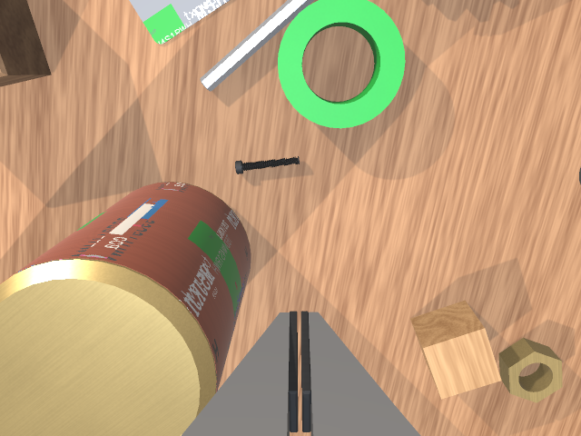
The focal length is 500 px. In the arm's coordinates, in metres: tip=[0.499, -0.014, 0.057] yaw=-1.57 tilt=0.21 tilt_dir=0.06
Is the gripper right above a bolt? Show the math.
Bolt: at (264, 163)
Where the gripper would land: (301, 224)
Gap right in the picture ≈ -0.016 m
Gap up in the picture ≈ 0.031 m
Picture right, in the arm's axes = (cos(yaw), sin(yaw)) = (cos(-1.57), sin(-1.57)) = (0.001, -1.000)
Picture up, in the arm's axes = (-sin(yaw), cos(yaw)) = (1.000, 0.001)
Move = gap right · picture right + gap up · picture up = -0.016 · (0.001, -1.000) + 0.031 · (1.000, 0.001) = (0.031, 0.016) m
New position = tip + move = (0.499, -0.014) + (0.031, 0.016) = (0.530, 0.002) m
Length of the move = √(0.031² + 0.016²) = 0.035 m
Lined up (within 0.02 m)? 0.035 ≥ 0.02, so no
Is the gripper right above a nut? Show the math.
Nut: at (535, 381)
Where the gripper would land: (301, 224)
Gap right in the picture ≈ 0.120 m
Gap up in the picture ≈ -0.083 m
Picture right, in the arm's axes = (cos(yaw), sin(yaw)) = (cos(-1.57), sin(-1.57)) = (0.001, -1.000)
Picture up, in the arm's axes = (-sin(yaw), cos(yaw)) = (1.000, 0.001)
Move = gap right · picture right + gap up · picture up = 0.120 · (0.001, -1.000) + (-0.083) · (1.000, 0.001) = (-0.083, -0.120) m
New position = tip + move = (0.499, -0.014) + (-0.083, -0.120) = (0.416, -0.134) m
Length of the move = √((-0.083)² + (-0.120)²) = 0.146 m
Lined up (within 0.02 m)? 0.146 ≥ 0.02, so no
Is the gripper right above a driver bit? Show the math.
Driver bit: at (253, 43)
Where the gripper would land: (301, 224)
Gap right in the picture ≈ -0.019 m
Gap up in the picture ≈ 0.084 m
Picture right, in the arm's axes = (cos(yaw), sin(yaw)) = (cos(-1.57), sin(-1.57)) = (0.001, -1.000)
Picture up, in the arm's axes = (-sin(yaw), cos(yaw)) = (1.000, 0.001)
Move = gap right · picture right + gap up · picture up = -0.019 · (0.001, -1.000) + 0.084 · (1.000, 0.001) = (0.084, 0.019) m
New position = tip + move = (0.499, -0.014) + (0.084, 0.019) = (0.583, 0.005) m
Length of the move = √(0.084² + 0.019²) = 0.086 m
Lined up (within 0.02 m)? 0.086 ≥ 0.02, so no
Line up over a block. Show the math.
Block: at (456, 349)
Where the gripper would land: (301, 224)
Gap right in the picture ≈ 0.070 m
Gap up in the picture ≈ -0.050 m
Picture right, in the arm's axes = (cos(yaw), sin(yaw)) = (cos(-1.57), sin(-1.57)) = (0.001, -1.000)
Picture up, in the arm's axes = (-sin(yaw), cos(yaw)) = (1.000, 0.001)
Move = gap right · picture right + gap up · picture up = 0.070 · (0.001, -1.000) + (-0.050) · (1.000, 0.001) = (-0.050, -0.070) m
New position = tip + move = (0.499, -0.014) + (-0.050, -0.070) = (0.449, -0.084) m
Length of the move = √((-0.050)² + (-0.070)²) = 0.086 m
Already lined up (within 0.02 m)? 0.086 ≥ 0.02, so no
